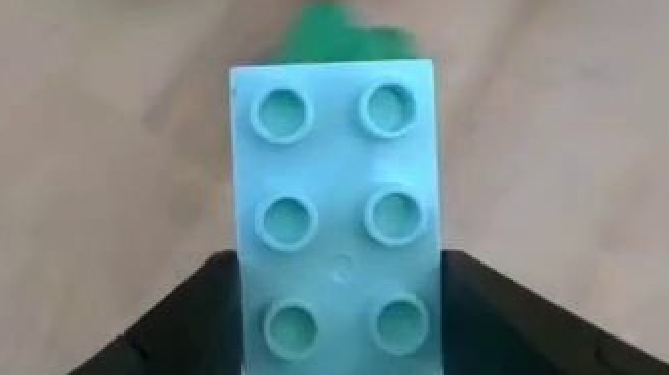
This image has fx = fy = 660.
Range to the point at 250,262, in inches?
3.9 inches
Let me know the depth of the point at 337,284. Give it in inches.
4.0 inches
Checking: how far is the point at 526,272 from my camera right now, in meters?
0.183 meters
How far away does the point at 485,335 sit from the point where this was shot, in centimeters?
8.4 centimeters
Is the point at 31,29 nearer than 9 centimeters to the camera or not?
no
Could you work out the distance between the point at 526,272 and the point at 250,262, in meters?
0.106 meters
